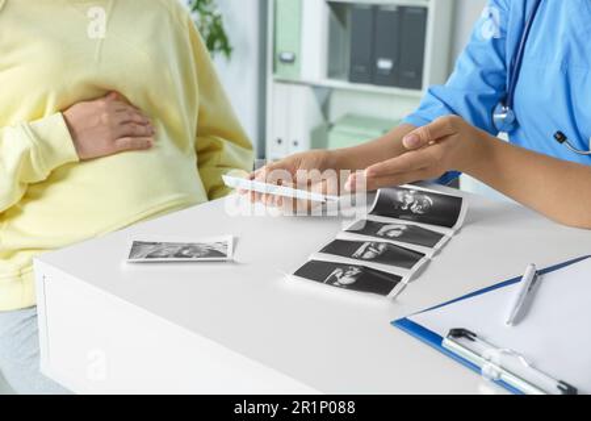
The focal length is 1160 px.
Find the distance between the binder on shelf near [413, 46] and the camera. Estimated at 4.11 m.
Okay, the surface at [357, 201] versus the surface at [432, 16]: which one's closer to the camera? The surface at [357, 201], I think.
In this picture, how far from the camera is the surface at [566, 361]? About 1.54 m from the camera.
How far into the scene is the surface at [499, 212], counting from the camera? It's 1.98 m away.
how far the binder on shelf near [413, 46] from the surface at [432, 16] Close to 0.14 m.
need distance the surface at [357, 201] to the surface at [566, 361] Straight line: 0.57 m.
